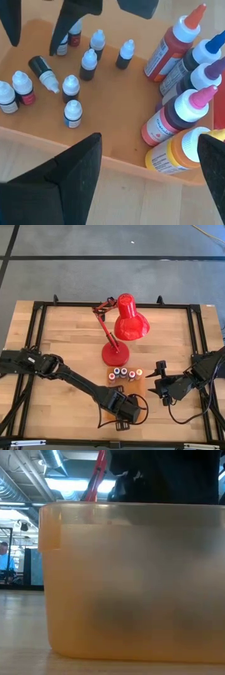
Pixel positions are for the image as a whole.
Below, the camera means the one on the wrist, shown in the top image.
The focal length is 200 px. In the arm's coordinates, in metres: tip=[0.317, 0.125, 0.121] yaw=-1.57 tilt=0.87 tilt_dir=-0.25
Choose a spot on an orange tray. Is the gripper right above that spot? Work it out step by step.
Orange tray: at (126, 140)
Where the gripper would land: (107, 182)
Error right in the picture: about 0.020 m
Error up in the picture: about 0.049 m
Picture right, in the arm's axes = (cos(yaw), sin(yaw)) = (cos(-1.57), sin(-1.57)) = (0.001, -1.000)
Picture up, in the arm's axes = (-sin(yaw), cos(yaw)) = (1.000, 0.001)
Move = error right * picture right + error up * picture up = 0.020 * (0.001, -1.000) + 0.049 * (1.000, 0.001) = (0.049, -0.020) m
Goal = tip + move = (0.317, 0.125) + (0.049, -0.020) = (0.366, 0.105) m
Length of the move = sqrt(0.049^2 + (-0.020)^2) = 0.053 m
Lined up (within 0.02 m)? 0.053 >= 0.02, so no
